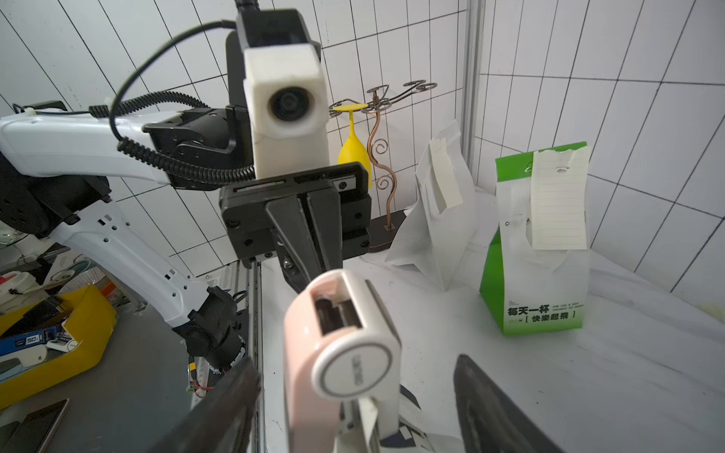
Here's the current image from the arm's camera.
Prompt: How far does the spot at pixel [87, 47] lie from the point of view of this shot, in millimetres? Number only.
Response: 462

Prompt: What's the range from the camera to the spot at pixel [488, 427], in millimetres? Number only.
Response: 71

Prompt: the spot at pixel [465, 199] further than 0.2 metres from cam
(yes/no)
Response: Yes.

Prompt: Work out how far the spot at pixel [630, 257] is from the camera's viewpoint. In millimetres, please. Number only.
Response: 482

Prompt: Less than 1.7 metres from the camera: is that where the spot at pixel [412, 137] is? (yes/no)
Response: Yes.

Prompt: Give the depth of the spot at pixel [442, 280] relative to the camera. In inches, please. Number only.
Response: 20

